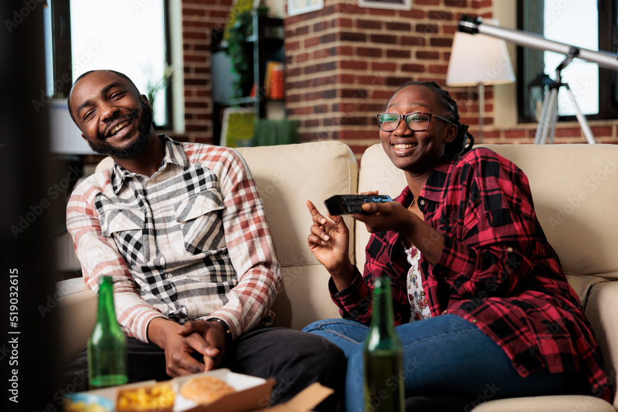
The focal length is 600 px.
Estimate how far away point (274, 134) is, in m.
3.461
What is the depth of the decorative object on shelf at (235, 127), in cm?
402.0
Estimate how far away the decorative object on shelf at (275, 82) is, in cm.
365.2
